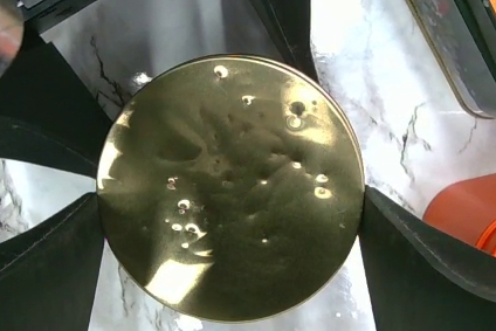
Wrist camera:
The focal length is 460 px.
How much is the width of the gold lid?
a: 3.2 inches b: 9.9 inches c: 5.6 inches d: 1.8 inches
a
